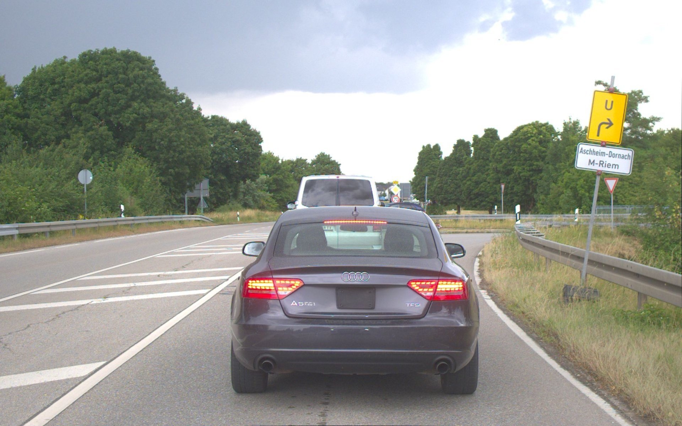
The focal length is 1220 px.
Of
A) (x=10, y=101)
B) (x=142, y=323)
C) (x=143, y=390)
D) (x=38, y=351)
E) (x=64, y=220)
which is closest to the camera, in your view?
(x=143, y=390)

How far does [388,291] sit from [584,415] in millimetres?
1677

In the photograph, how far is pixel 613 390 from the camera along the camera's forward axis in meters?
9.28

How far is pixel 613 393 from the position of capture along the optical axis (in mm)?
9162

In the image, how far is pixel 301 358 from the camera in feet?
26.1

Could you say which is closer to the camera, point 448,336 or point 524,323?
point 448,336

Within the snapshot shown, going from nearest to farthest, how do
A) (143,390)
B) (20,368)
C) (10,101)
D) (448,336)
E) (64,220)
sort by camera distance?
(448,336) < (143,390) < (20,368) < (64,220) < (10,101)

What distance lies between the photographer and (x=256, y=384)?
28.2ft

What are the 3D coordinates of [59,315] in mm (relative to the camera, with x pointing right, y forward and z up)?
(-3462, 15068, -1318)

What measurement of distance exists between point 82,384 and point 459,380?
125 inches

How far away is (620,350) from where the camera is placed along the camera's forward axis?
10671mm

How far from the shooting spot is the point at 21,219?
41137 millimetres

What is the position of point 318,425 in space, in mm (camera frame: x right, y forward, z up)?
(-133, 7969, -1413)

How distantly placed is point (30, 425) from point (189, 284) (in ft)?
41.7

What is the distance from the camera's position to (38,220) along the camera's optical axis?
42664mm

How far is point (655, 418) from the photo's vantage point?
801cm

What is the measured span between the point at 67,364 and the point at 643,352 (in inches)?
195

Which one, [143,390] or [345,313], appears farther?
[143,390]

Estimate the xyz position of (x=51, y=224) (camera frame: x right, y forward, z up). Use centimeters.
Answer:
(-922, 3903, -52)

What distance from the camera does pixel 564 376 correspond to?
10.2m

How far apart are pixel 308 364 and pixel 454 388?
148 centimetres

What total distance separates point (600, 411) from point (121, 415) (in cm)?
331

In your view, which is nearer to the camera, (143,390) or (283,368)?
(283,368)
